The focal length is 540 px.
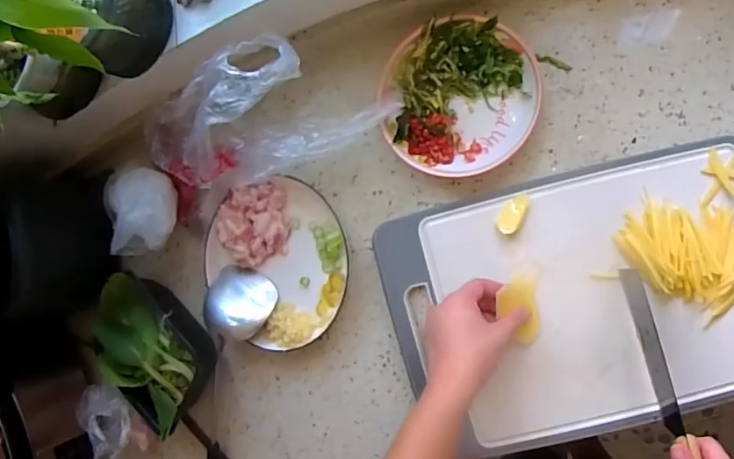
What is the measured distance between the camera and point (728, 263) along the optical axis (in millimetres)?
473

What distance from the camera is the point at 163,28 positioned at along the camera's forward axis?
22.64 inches

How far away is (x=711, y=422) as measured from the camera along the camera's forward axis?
3.693 ft

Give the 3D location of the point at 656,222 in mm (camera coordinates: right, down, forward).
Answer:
(295, -11, 503)

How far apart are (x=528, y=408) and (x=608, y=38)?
16.95 inches

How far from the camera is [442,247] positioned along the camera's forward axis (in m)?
0.600

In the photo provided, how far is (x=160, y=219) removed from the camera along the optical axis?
0.655m

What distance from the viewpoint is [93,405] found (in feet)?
2.220

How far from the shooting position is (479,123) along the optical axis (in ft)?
1.924

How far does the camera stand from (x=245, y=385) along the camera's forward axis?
2.338 feet

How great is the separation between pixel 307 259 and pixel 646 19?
0.486 metres

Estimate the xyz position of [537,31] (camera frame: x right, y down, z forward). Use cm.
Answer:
(18.1, -22.9, 56.7)

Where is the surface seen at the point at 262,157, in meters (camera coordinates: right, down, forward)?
(-0.121, -0.080, 0.605)

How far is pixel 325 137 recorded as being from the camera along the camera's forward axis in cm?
58.4
